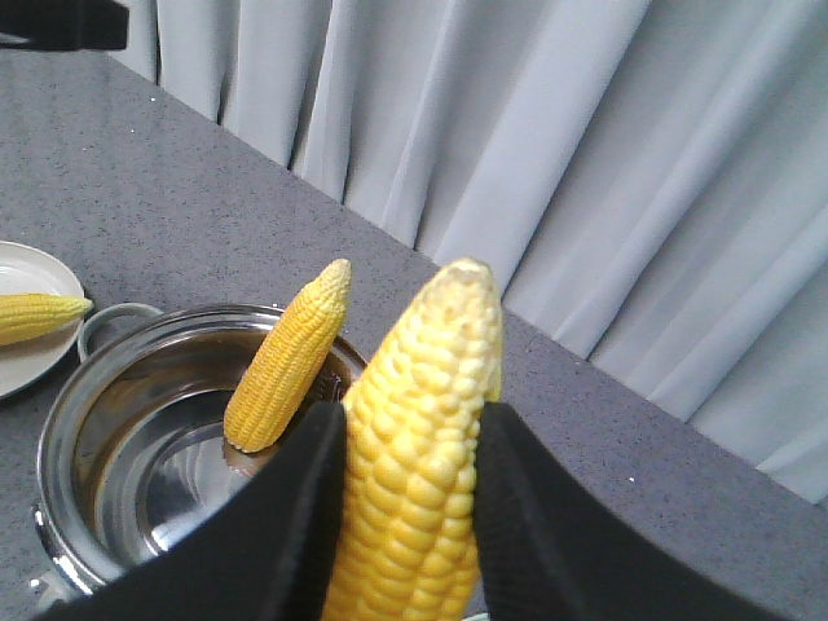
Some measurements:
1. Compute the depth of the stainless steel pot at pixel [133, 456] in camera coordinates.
The distance from the camera to the stainless steel pot at pixel [133, 456] is 19.1 inches.
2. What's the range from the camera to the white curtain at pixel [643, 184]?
The camera sees the white curtain at pixel [643, 184] at a depth of 24.5 inches.
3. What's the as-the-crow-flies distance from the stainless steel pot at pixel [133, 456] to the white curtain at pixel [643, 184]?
The distance of the stainless steel pot at pixel [133, 456] from the white curtain at pixel [643, 184] is about 20.0 inches.
